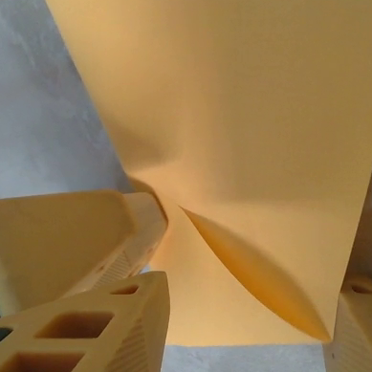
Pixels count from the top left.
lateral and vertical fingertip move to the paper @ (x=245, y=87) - 0cm to the left; 5cm up
